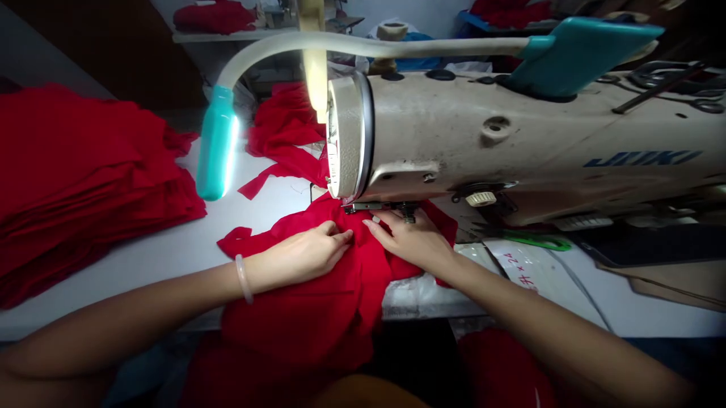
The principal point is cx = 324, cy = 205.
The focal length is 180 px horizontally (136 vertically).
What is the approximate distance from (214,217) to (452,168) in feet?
1.173

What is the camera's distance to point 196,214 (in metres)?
0.307

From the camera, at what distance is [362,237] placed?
0.930ft

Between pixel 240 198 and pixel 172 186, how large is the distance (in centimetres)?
10.3

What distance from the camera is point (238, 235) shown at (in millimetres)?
286

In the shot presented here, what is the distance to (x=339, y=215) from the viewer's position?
0.316 metres

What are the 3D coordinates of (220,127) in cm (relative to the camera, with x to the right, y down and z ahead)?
(-6.0, -6.0, 10.2)

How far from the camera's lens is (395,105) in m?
0.094

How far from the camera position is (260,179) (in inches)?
14.48

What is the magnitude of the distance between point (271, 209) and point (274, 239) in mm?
83

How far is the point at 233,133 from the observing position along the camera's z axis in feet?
1.451

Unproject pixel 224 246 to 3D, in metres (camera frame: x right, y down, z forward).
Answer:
(-0.156, 0.085, 0.275)

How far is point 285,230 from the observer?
289 millimetres

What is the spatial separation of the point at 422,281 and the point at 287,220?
23.9 centimetres

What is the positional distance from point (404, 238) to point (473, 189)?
12.4 cm

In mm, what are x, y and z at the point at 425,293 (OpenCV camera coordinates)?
(142, 165, 249)

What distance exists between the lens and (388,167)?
0.345 ft
